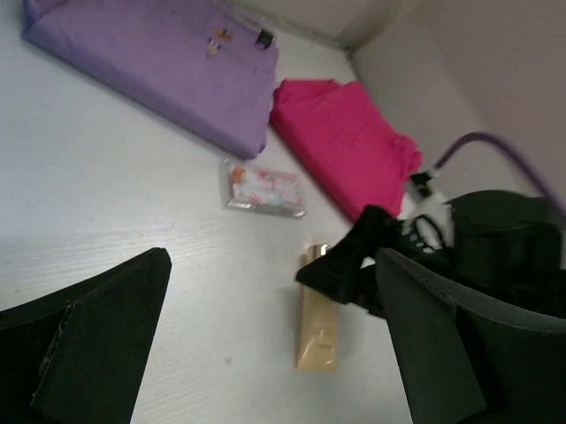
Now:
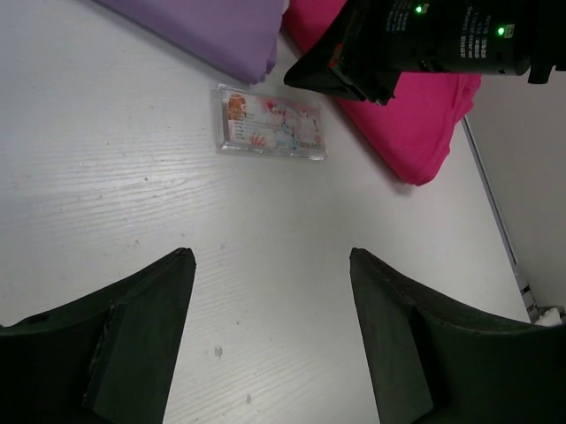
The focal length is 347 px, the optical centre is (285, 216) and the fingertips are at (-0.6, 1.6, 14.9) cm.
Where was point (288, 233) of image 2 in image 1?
[280, 269]
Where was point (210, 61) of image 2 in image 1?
[219, 143]
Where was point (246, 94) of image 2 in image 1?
[245, 166]
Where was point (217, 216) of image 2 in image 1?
[225, 254]
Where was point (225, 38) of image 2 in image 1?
[230, 127]
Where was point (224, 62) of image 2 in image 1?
[228, 142]
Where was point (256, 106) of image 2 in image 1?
[253, 175]
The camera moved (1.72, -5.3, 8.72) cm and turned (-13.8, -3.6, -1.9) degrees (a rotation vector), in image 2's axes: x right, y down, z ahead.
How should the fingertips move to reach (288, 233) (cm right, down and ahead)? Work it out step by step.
In image 1: (280, 269)
Lens distortion: small
Without the rotation = (280, 269) rotated by (13.8, 3.6, 1.9) degrees = (302, 185)
Parallax in y = 185 - 233 = -48 px
Pixels from centre = 185 - 216 = -31 px
Depth = (focal length * move down - pixels from centre * move ahead) / parallax = (347 * (-5.3) - (-31) * 8.72) / (-48) = (-1839.1 - (-270.32)) / (-48) = -1568.78 / (-48) = 32.7 cm
Right of the camera = (x - centre x) * depth / focal length = (288 - 285) * 32.7 / 347 = 0.3 cm
Down from the camera = (y - centre y) * depth / focal length = (233 - 216) * 32.7 / 347 = 1.6 cm
From the fingertips = (right, down, depth) - fingertips = (0.3, 1.6, 32.7) - (-0.6, 1.6, 14.9) = (0.9, 0.0, 17.8) cm
Between the fingers? no
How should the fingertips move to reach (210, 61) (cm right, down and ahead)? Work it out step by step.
In image 1: (219, 143)
Lens distortion: small
Without the rotation = (219, 143) rotated by (13.8, 3.6, 1.9) degrees = (241, 48)
Parallax in x = 241 - 210 = 31 px
Pixels from centre = 241 - 285 = -44 px
Depth = (focal length * move right - pixels from centre * move ahead) / parallax = (347 * 1.72 - (-44) * 8.72) / 31 = (596.84 - (-383.68)) / 31 = 980.52 / 31 = 31.6 cm
Right of the camera ≈ -6.8 cm
Down from the camera ≈ -14.3 cm
From the fingertips = (right, down, depth) - fingertips = (-6.8, -14.3, 31.6) - (-0.6, 1.6, 14.9) = (-6.2, -15.9, 16.7) cm
Between the fingers? no
